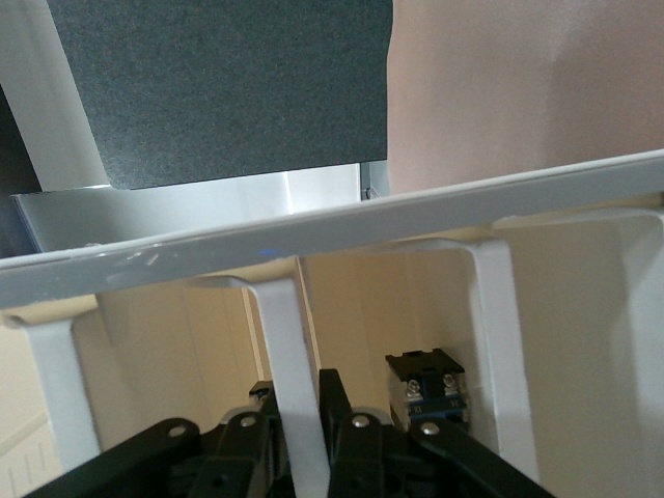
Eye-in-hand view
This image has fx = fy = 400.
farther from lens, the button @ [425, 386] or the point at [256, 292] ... the button @ [425, 386]
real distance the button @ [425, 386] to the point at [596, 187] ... 10.5 cm
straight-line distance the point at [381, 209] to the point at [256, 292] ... 4.2 cm
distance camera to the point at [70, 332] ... 11.4 cm
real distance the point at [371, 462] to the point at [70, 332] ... 9.1 cm
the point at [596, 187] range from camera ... 12.2 cm
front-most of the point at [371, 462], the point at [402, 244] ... the point at [371, 462]
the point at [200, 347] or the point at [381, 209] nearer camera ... the point at [381, 209]
